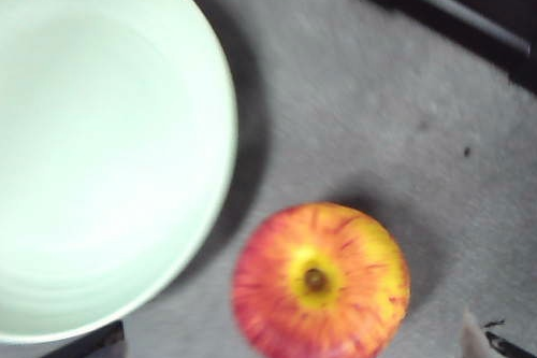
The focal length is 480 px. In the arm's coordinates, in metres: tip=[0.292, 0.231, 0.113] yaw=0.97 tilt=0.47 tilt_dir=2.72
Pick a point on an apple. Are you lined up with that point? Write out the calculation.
Apple: at (320, 290)
Spot straight below the gripper: (309, 322)
Error right in the image: about 0.004 m
Error up in the image: about 0.011 m
Image right, in the arm's axes = (cos(yaw), sin(yaw)) = (cos(0.97), sin(0.97)) = (0.565, 0.825)
Image up, in the arm's axes = (-sin(yaw), cos(yaw)) = (-0.825, 0.565)
Move = error right * image right + error up * image up = 0.004 * (0.565, 0.825) + 0.011 * (-0.825, 0.565) = (-0.007, 0.010) m
New position = tip + move = (0.292, 0.231) + (-0.007, 0.010) = (0.285, 0.241) m
Distance to move = sqrt((-0.007)^2 + 0.010^2) = 0.012 m
Lined up (within 0.02 m)? 0.012 < 0.02, so yes
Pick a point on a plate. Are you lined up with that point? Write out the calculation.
Plate: at (93, 103)
Spot straight below the gripper: (309, 322)
Error right in the image: about -0.118 m
Error up in the image: about 0.109 m
Image right, in the arm's axes = (cos(yaw), sin(yaw)) = (cos(0.97), sin(0.97)) = (0.565, 0.825)
Image up, in the arm's axes = (-sin(yaw), cos(yaw)) = (-0.825, 0.565)
Move = error right * image right + error up * image up = -0.118 * (0.565, 0.825) + 0.109 * (-0.825, 0.565) = (-0.157, -0.036) m
New position = tip + move = (0.292, 0.231) + (-0.157, -0.036) = (0.135, 0.195) m
Distance to move = sqrt((-0.157)^2 + (-0.036)^2) = 0.161 m
Lined up (within 0.02 m)? 0.161 >= 0.02, so no
